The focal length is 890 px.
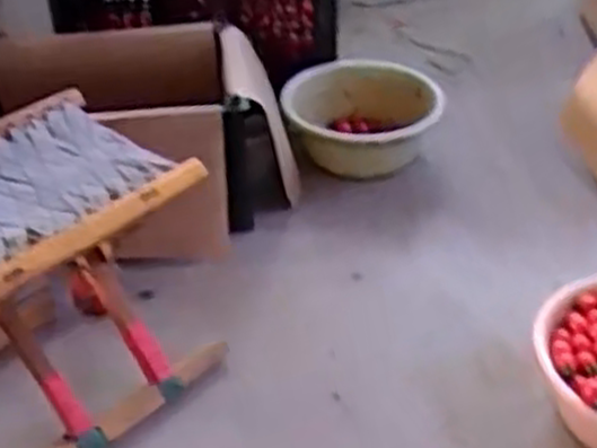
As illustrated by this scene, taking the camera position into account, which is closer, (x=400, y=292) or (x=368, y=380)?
(x=368, y=380)

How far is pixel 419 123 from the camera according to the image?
1374 millimetres

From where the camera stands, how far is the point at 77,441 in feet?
3.266

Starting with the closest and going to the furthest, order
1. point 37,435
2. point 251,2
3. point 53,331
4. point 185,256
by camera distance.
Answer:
point 37,435 < point 53,331 < point 185,256 < point 251,2

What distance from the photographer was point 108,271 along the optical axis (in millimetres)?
1078

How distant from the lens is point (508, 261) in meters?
1.264

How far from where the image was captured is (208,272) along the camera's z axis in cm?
122.5

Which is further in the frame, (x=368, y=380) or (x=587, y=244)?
(x=587, y=244)

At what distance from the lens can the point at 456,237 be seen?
4.260 ft

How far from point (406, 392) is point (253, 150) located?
1.656 ft

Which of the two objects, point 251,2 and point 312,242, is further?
point 251,2

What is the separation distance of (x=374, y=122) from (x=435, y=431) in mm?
610

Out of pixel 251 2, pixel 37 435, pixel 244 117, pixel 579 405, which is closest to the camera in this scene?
pixel 579 405

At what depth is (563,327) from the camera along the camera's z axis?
99.6 centimetres

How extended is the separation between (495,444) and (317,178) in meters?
0.610

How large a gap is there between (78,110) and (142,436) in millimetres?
381

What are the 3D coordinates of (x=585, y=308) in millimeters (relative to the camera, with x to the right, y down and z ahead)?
(332, 98, 1016)

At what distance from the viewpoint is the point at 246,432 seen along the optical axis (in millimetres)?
1021

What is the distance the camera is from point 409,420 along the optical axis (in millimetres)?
1032

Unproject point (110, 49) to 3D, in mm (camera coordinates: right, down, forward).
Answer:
(-294, -273, 1408)

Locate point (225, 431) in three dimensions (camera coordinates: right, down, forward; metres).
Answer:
(-0.085, 0.240, 1.021)

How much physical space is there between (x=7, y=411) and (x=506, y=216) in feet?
2.482

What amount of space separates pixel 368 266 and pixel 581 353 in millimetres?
357
